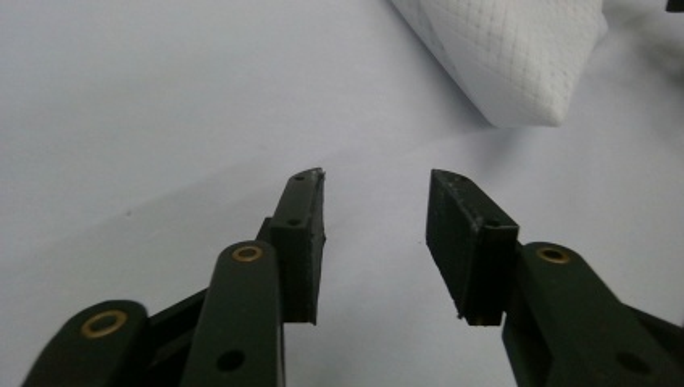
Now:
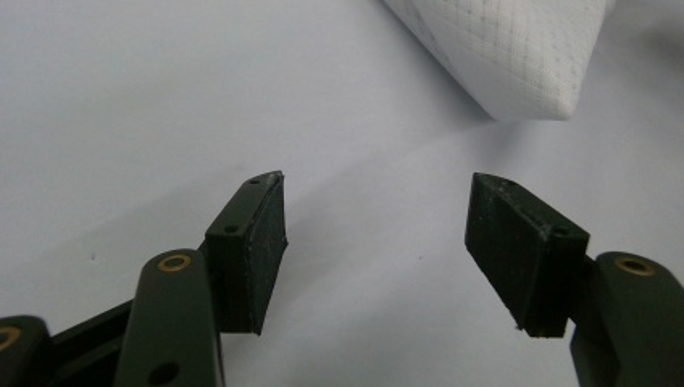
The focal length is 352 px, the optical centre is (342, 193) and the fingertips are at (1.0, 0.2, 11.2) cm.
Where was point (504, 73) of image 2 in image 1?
[505, 82]
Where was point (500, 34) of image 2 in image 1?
[504, 48]
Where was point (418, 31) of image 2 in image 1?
[429, 41]
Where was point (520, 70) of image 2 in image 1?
[519, 80]
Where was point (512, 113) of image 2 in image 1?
[510, 120]
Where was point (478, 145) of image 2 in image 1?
[478, 149]
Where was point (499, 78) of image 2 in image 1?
[501, 86]
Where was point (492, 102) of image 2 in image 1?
[493, 109]
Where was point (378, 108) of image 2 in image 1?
[386, 107]
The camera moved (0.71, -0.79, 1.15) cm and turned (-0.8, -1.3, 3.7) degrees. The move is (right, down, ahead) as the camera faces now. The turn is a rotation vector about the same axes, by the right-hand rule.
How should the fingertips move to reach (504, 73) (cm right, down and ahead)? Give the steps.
Match in image 1: (505, 82)
Lens distortion: small
Corrected for the turn = (505, 82) rotated by (0.8, 1.3, -3.7) degrees = (508, 65)
Disparity in y = 65 - 73 = -8 px, too small to triangulate
Estimated depth ≈ 15.7 cm
Right of the camera = (x - centre x) × depth / focal length = (504 - 342) × 15.7 / 352 = 7.2 cm
Down from the camera = (y - centre y) × depth / focal length = (73 - 193) × 15.7 / 352 = -5.4 cm
From the fingertips = (right, down, depth) - fingertips = (7.2, -5.4, 15.7) - (1.0, 0.2, 11.2) = (6.2, -5.6, 4.5) cm
Between the fingers? no
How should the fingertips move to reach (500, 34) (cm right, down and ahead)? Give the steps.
Match in image 1: (504, 48)
Lens distortion: small
Corrected for the turn = (504, 48) rotated by (0.8, 1.3, -3.7) degrees = (505, 30)
Disparity in x = 505 - 500 = 5 px, too small to triangulate
Estimated depth ≈ 15.4 cm
Right of the camera ≈ 7.0 cm
Down from the camera ≈ -7.1 cm
From the fingertips = (right, down, depth) - fingertips = (7.0, -7.1, 15.4) - (1.0, 0.2, 11.2) = (6.0, -7.3, 4.2) cm
Between the fingers? no
